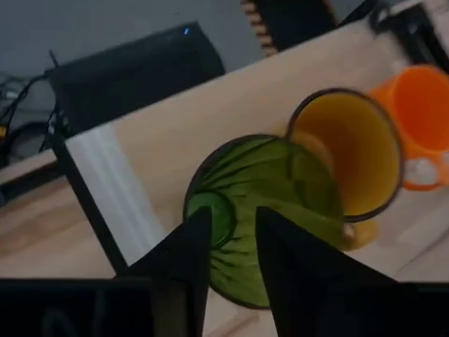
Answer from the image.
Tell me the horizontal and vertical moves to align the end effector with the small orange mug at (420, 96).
7.9 in to the right and 0.9 in up.

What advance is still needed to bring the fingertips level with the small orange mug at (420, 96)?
About 8.5 in.

